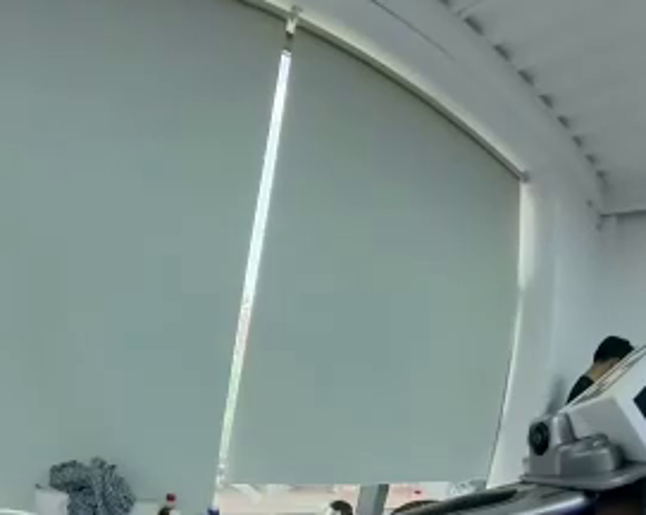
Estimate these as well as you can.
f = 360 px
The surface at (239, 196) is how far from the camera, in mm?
~1264 mm
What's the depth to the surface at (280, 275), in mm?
~1293 mm
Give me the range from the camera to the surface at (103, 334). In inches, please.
~35.6 in
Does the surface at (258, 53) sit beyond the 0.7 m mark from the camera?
Yep
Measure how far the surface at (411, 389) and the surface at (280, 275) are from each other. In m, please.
~0.802 m
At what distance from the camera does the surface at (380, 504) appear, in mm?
~1412 mm
